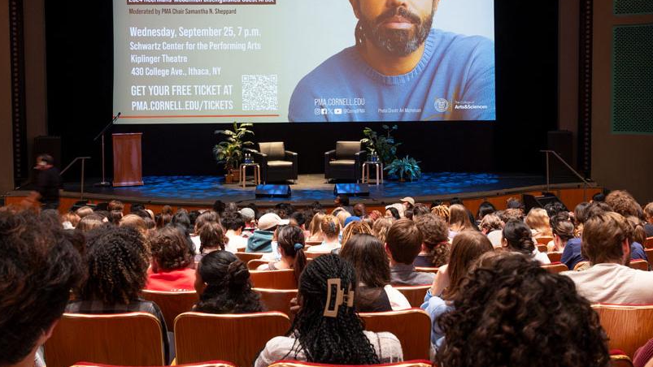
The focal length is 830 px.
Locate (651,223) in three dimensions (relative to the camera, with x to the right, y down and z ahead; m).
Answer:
(2.67, 0.33, 6.69)

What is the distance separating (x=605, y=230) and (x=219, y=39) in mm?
10998

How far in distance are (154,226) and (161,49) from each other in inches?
302

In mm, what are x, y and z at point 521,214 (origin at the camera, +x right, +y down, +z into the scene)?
(1729, 276, 7270)

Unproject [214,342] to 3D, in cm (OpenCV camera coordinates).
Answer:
(-40, 57, 304)

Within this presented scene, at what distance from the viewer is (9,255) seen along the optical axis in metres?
1.52

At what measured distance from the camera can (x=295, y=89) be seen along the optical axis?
13.9 m

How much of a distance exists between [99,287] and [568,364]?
2.23 m

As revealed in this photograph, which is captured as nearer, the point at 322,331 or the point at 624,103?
the point at 322,331

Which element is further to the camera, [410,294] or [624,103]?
[624,103]

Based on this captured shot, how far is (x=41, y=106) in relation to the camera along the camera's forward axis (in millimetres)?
14058

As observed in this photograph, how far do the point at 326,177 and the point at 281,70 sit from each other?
6.45 ft

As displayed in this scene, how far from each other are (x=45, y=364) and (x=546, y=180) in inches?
425

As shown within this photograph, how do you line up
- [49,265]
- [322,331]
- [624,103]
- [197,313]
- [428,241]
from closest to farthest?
[49,265] < [322,331] < [197,313] < [428,241] < [624,103]

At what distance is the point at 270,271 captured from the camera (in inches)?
178

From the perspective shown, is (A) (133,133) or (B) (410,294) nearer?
(B) (410,294)

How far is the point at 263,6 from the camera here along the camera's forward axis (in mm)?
13707

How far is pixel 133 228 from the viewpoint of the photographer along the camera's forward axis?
3.35 meters

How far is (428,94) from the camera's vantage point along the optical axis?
1401 centimetres

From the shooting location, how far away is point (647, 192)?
13.0 metres

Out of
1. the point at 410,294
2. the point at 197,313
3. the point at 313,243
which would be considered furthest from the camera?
the point at 313,243

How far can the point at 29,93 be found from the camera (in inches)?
545

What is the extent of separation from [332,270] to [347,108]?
11591mm
